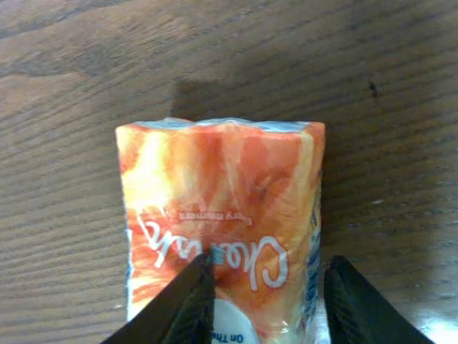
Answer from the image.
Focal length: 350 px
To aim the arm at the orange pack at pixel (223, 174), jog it 1 cm left and 3 cm up.
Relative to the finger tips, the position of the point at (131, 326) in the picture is lower.
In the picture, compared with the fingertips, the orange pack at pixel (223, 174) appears higher.
